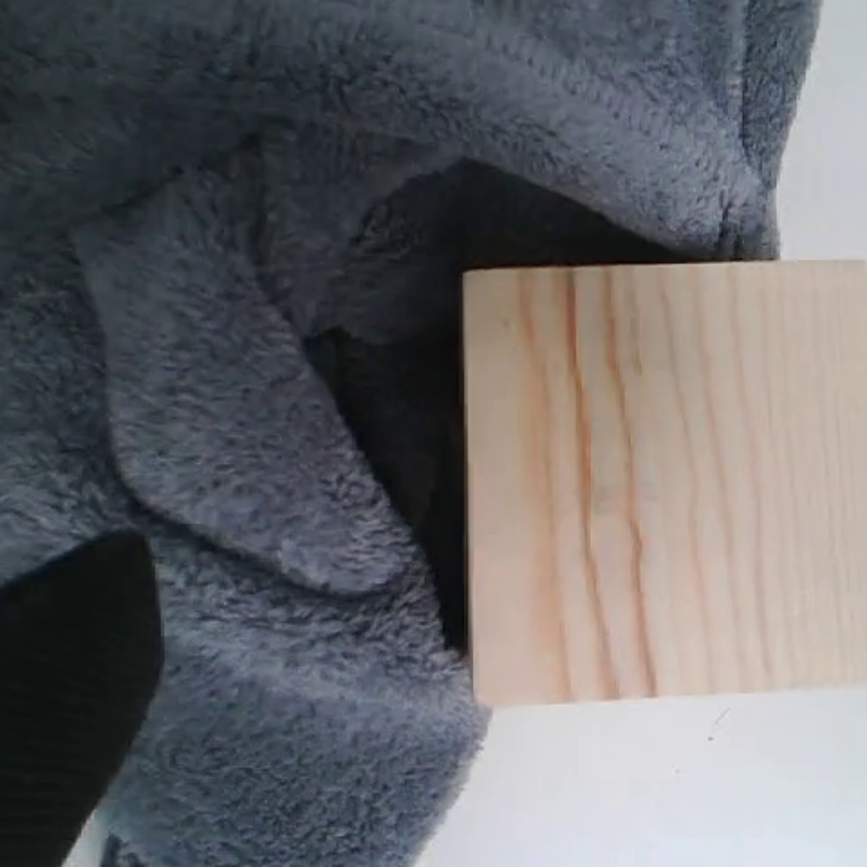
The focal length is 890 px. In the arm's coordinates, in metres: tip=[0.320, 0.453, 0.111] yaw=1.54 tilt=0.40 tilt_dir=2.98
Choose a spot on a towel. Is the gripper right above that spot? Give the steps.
Towel: at (217, 208)
Spot straight below the gripper: (506, 599)
Gap right in the picture ≈ -0.053 m
Gap up in the picture ≈ 0.068 m
Picture right, in the arm's axes = (cos(yaw), sin(yaw)) = (cos(1.54), sin(1.54)) = (0.031, 1.000)
Picture up, in the arm's axes = (-sin(yaw), cos(yaw)) = (-1.000, 0.031)
Move = gap right × picture right + gap up × picture up = -0.053 × (0.031, 1.000) + 0.068 × (-1.000, 0.031) = (-0.070, -0.051) m
Target = tip + move = (0.320, 0.453) + (-0.070, -0.051) = (0.250, 0.402) m
Distance to move = √((-0.070)² + (-0.051)²) = 0.087 m
Lined up (within 0.02 m)? 0.087 ≥ 0.02, so no
